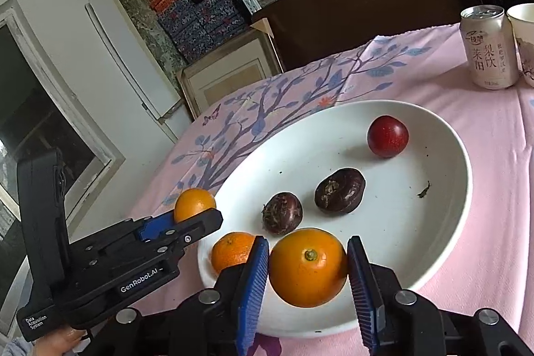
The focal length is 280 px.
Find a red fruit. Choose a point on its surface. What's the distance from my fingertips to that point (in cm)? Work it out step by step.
Where the fingertips would meet: pixel (311, 251), depth ≈ 12.9 cm
Red fruit: pixel (387, 132), depth ≈ 24.6 cm
Forward = object depth - fingertip depth = 24.6 - 12.9 = 11.7 cm
Right of the fingertips ≈ 6.9 cm
Down from the fingertips ≈ -7.3 cm
Straight-line distance = √(forward² + right² + down²) = √(11.7² + 6.9² + (-7.3)²) = 15.4 cm
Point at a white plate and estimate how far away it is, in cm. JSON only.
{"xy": [410, 233], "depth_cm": 19.8}
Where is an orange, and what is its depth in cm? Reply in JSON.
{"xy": [307, 262], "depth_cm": 10.6}
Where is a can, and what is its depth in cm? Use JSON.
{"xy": [486, 29], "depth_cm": 22.2}
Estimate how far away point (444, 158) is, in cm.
21.5
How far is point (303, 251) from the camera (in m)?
0.108
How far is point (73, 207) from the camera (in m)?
1.003
